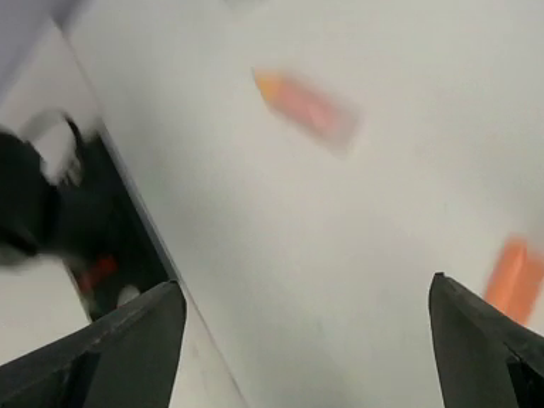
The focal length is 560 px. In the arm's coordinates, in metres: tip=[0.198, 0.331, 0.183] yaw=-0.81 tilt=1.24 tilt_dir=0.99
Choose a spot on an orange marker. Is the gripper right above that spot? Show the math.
Orange marker: at (286, 94)
Where the gripper would land: (505, 334)
Gap right in the picture ≈ -0.133 m
Gap up in the picture ≈ 0.175 m
Picture right, in the arm's axes = (cos(yaw), sin(yaw)) = (cos(-0.81), sin(-0.81)) = (0.689, -0.724)
Picture up, in the arm's axes = (-sin(yaw), cos(yaw)) = (0.724, 0.689)
Move = gap right × picture right + gap up × picture up = -0.133 × (0.689, -0.724) + 0.175 × (0.724, 0.689) = (0.035, 0.217) m
Goal = tip + move = (0.198, 0.331) + (0.035, 0.217) = (0.233, 0.548) m
Distance to move = √(0.035² + 0.217²) = 0.220 m
Lined up (within 0.02 m)? 0.220 ≥ 0.02, so no
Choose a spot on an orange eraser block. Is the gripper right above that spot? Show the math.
Orange eraser block: at (519, 271)
Where the gripper would land: (505, 334)
Gap right in the picture ≈ 0.015 m
Gap up in the picture ≈ 0.027 m
Picture right, in the arm's axes = (cos(yaw), sin(yaw)) = (cos(-0.81), sin(-0.81)) = (0.689, -0.724)
Picture up, in the arm's axes = (-sin(yaw), cos(yaw)) = (0.724, 0.689)
Move = gap right × picture right + gap up × picture up = 0.015 × (0.689, -0.724) + 0.027 × (0.724, 0.689) = (0.030, 0.008) m
Goal = tip + move = (0.198, 0.331) + (0.030, 0.008) = (0.228, 0.339) m
Distance to move = √(0.030² + 0.008²) = 0.031 m
Lined up (within 0.02 m)? 0.031 ≥ 0.02, so no
